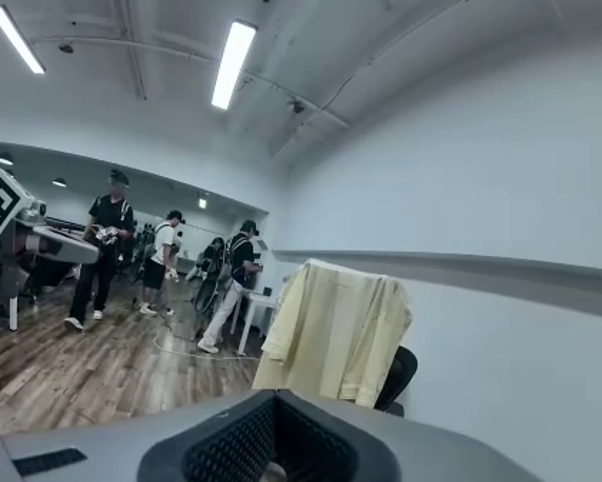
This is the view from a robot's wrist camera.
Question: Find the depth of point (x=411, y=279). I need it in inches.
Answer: 56.0 inches

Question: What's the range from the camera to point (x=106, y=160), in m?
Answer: 2.698 meters

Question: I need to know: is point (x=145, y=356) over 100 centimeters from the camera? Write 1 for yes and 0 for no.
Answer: 1

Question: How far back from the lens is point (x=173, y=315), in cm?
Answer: 317.6 centimeters

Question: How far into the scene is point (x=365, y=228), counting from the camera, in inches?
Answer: 73.1 inches

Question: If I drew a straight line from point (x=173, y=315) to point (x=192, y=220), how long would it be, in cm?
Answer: 246.4 centimeters

